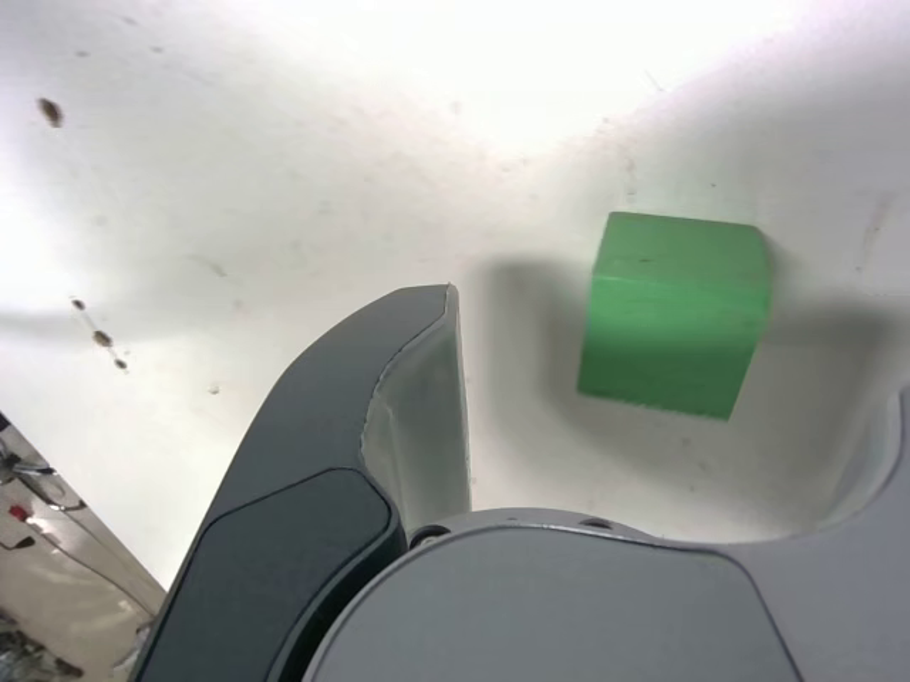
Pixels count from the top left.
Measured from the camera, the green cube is 0.136 metres away.
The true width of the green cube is 0.041 metres.
